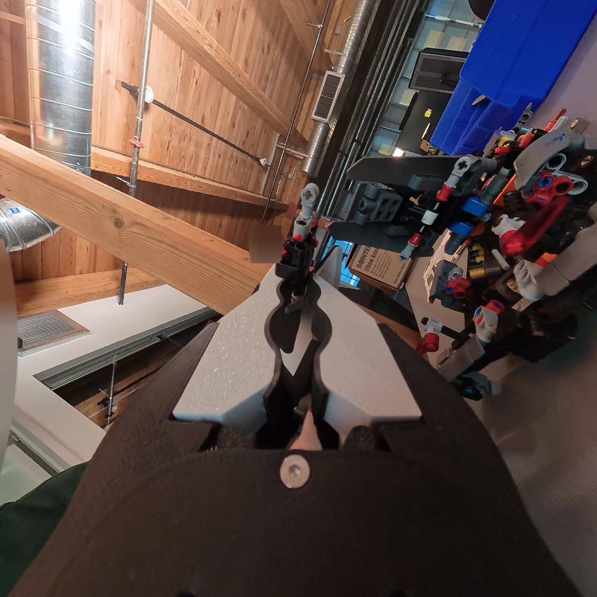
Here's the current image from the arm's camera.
[request] What depth would a depth sensor at the camera report for the partly built lego model at (504, 245), in centimeters?
[reply] Close to 9.2 cm.
[request] does the surface at (191, 4) sit closer to the lens than the grey link at (307, 206) does
Reply YES or NO.
[reply] NO
[request] How much distance lies between the cardboard box at (377, 268) and the grey table at (549, 452), point to point, in centimeters?
[reply] Around 58.9 cm.
[request] What is the distance between the camera and the cardboard box at (377, 268), in centimeters?
[reply] The camera is 66.2 cm from the cardboard box at (377, 268).
[request] Give me the direct distance from the partly built lego model at (504, 245) to the grey link at (307, 206). Use centimeters.
[reply] I get 8.1 cm.
[request] Now find how far the small black sub-assembly at (294, 255) is from the surface at (442, 160). Use centimeters.
[reply] They're about 10.7 cm apart.
